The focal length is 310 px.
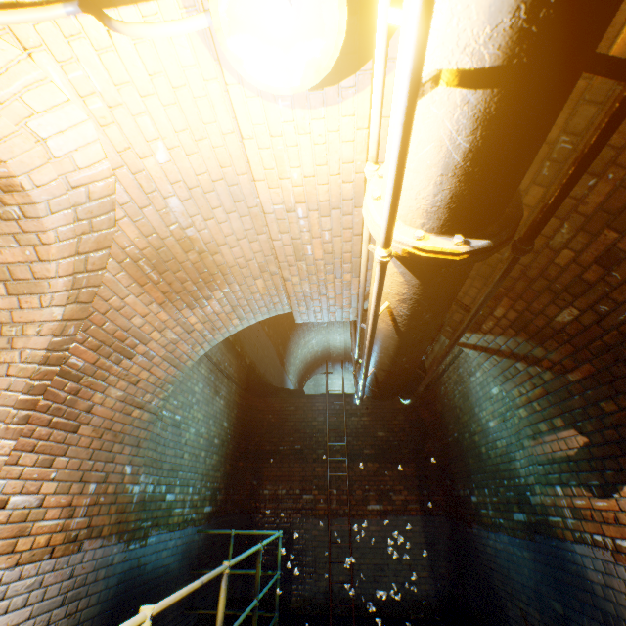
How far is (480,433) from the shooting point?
16.0ft

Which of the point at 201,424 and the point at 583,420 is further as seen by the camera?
the point at 201,424

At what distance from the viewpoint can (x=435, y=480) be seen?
6773 millimetres

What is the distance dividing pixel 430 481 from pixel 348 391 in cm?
1586

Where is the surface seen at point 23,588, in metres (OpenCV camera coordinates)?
(-2.18, 2.07, 2.36)

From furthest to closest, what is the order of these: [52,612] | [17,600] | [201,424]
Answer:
1. [201,424]
2. [52,612]
3. [17,600]

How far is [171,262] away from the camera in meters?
2.74

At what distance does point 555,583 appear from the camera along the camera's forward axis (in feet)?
10.7

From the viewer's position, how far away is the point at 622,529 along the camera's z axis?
7.83ft

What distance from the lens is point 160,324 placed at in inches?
123

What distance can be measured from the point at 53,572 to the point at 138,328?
2.10 metres

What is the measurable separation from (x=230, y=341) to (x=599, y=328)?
20.4ft

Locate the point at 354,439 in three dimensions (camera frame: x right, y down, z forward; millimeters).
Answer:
(1003, 3057, 7555)

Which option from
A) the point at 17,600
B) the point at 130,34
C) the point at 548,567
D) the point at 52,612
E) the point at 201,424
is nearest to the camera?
the point at 130,34

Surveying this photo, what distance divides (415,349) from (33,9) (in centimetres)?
247

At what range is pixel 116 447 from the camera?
3248 millimetres

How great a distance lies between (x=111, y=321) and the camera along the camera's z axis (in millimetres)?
2684

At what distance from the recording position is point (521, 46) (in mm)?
649

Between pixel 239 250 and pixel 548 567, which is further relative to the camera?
pixel 548 567

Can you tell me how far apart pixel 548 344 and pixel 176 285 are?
331 cm

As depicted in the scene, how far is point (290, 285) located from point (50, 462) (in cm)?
258

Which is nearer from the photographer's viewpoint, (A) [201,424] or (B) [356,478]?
(A) [201,424]

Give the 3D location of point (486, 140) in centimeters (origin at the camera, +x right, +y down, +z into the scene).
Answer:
(46, -45, 82)
